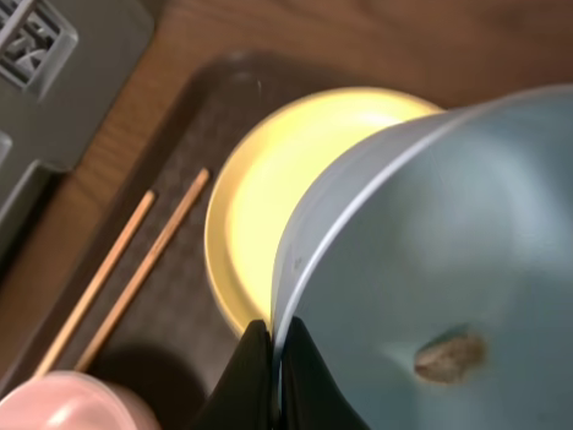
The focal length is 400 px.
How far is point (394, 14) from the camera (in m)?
0.309
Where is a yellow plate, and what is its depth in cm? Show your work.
Position in the image: (292, 146)
Edge pixels: (212, 287), (369, 88)
Apparent size = sqrt((369 - 212)^2 + (287 - 88)^2) = 253 px
Actual size: about 16.7 cm
Distance = focal length * actual size / apparent size = 400 * 16.7 / 253 = 26.4 cm
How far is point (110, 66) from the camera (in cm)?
34.0
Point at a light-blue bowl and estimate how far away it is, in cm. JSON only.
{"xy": [476, 226], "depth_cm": 13.4}
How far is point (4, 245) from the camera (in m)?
0.309
